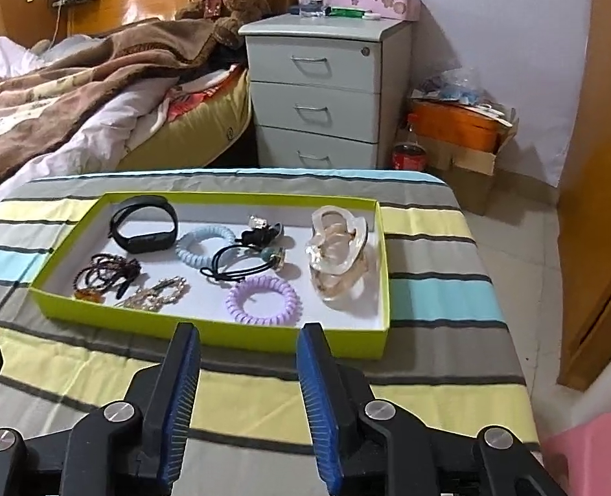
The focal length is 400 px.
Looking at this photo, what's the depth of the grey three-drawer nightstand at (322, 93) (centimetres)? 101.7 centimetres
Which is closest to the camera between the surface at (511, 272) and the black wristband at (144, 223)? the black wristband at (144, 223)
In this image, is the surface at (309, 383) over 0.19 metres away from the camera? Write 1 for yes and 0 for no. 0
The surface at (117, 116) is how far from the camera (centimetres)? 78.4 centimetres
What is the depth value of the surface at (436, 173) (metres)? 1.209 metres
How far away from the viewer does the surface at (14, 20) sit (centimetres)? 145.0 centimetres
